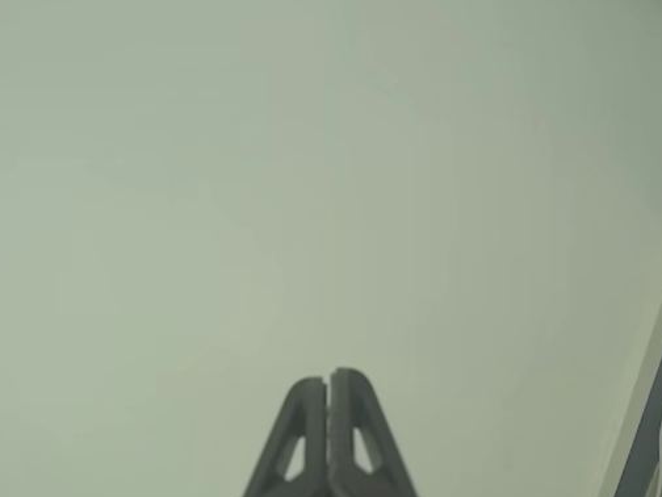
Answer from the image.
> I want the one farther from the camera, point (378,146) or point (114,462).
Point (114,462)
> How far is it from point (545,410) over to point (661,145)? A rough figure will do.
About 345 millimetres
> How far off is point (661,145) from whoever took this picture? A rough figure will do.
About 694 millimetres
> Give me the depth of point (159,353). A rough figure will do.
About 723 millimetres
